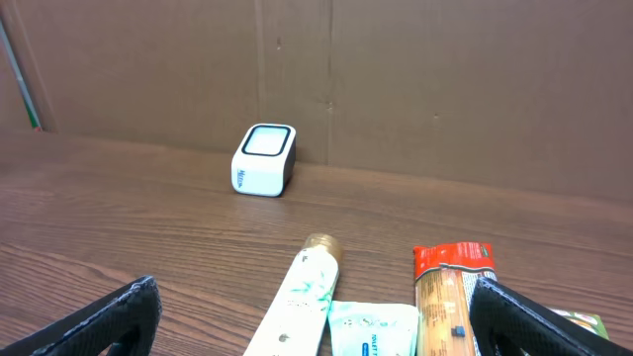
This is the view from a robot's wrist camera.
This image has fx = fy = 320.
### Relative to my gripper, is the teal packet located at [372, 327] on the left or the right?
Right!

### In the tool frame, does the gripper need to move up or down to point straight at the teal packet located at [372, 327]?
Go down.

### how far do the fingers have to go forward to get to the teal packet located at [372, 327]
Something like 12.1 cm.

